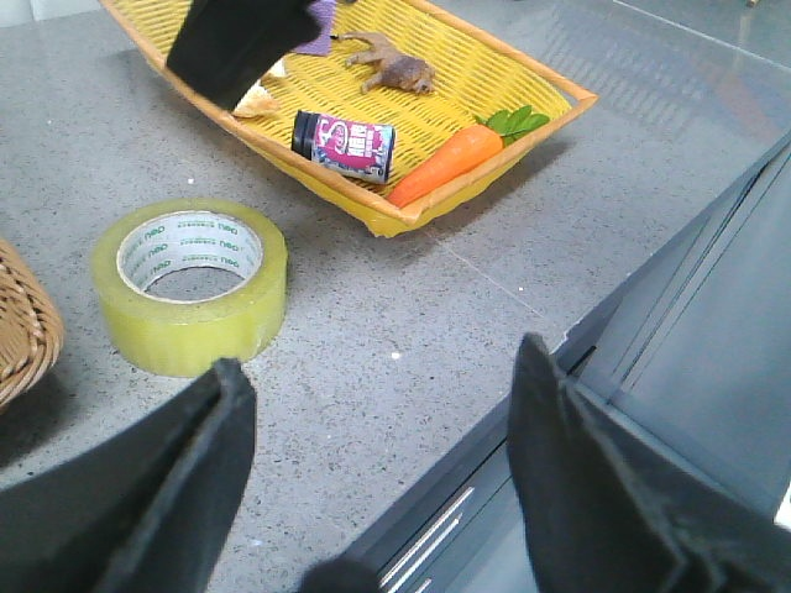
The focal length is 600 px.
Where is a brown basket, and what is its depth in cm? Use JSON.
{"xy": [31, 326], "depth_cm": 28.8}
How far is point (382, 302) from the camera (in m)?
0.421
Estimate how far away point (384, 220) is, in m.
0.412
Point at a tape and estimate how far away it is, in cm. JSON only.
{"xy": [168, 336], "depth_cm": 33.1}
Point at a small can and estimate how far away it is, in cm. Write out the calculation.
Position in the image: (355, 148)
Opposite edges: (292, 138), (391, 155)
Apparent span = √((391 − 292)² + (155 − 138)²) = 100 px
Actual span ≈ 7.7 cm
Distance = focal length × actual span / apparent span = 600 × 7.7 / 100 = 46.2 cm
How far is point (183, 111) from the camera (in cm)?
55.8
